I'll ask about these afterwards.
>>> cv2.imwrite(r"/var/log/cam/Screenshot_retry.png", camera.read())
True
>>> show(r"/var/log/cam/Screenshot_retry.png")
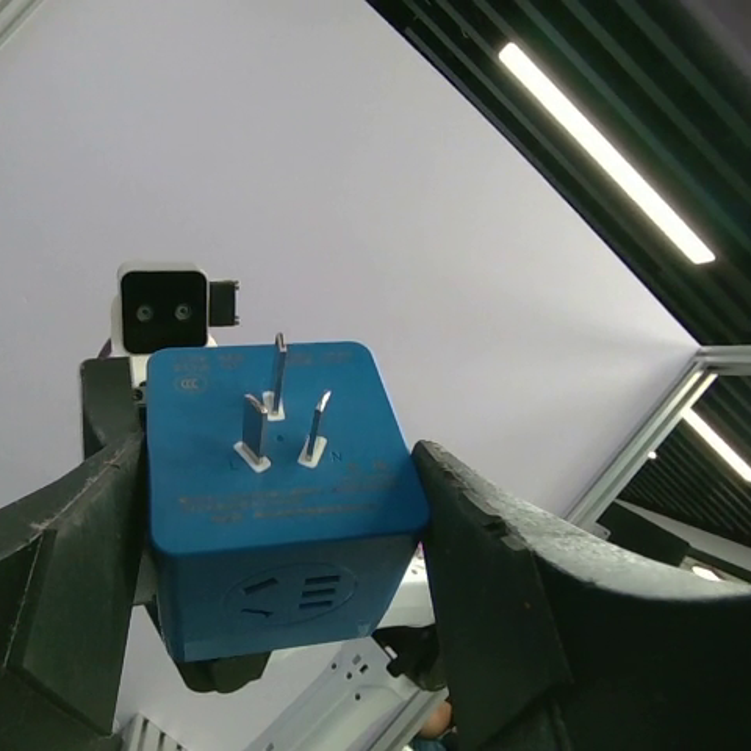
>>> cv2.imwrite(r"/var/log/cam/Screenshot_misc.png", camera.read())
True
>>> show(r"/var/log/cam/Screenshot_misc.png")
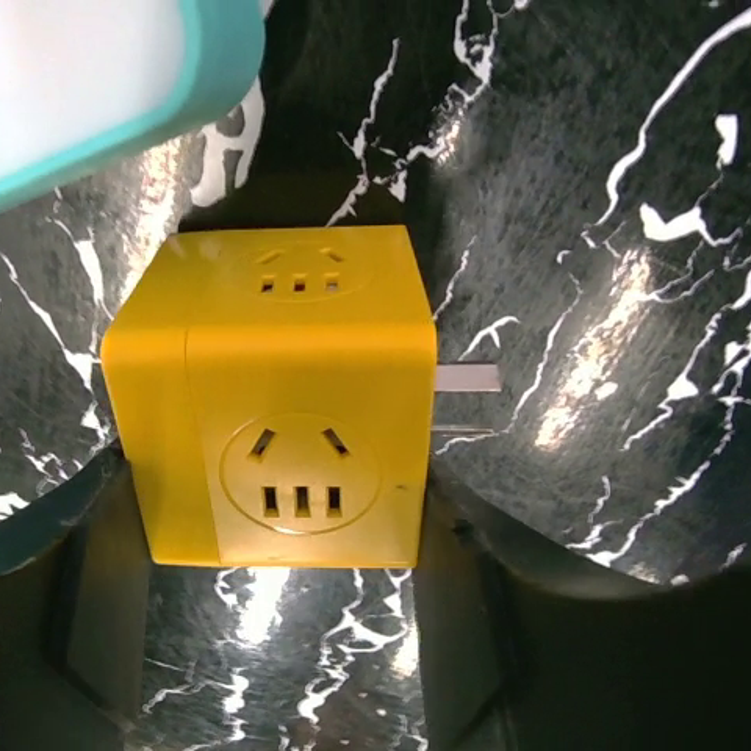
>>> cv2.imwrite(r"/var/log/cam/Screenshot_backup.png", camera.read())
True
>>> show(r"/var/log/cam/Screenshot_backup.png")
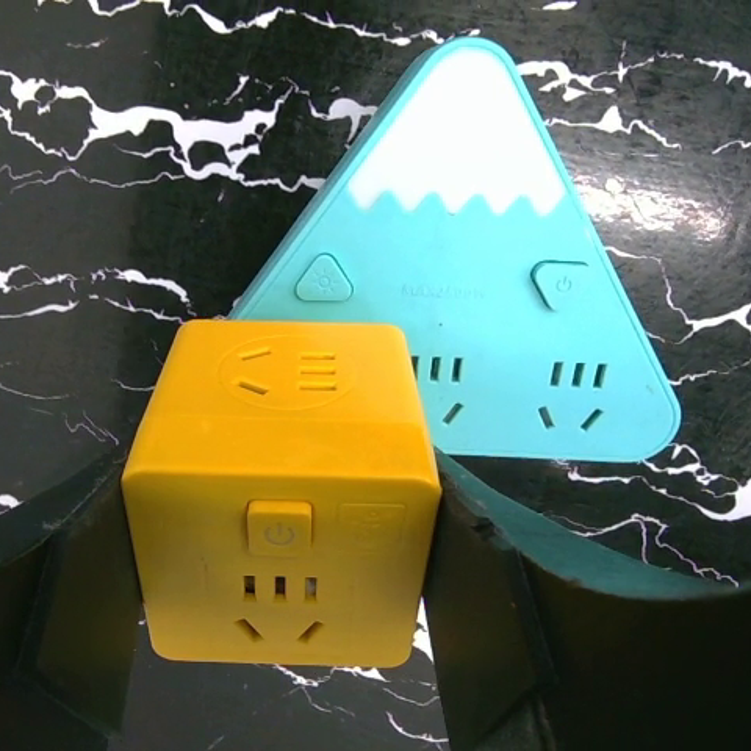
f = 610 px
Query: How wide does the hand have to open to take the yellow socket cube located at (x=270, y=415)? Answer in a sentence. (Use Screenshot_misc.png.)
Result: The real-world width of the yellow socket cube located at (x=270, y=415) is close to 2.3 inches.
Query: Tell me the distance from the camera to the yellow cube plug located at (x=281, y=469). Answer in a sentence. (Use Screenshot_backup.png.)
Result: The yellow cube plug located at (x=281, y=469) is at a depth of 4.3 inches.
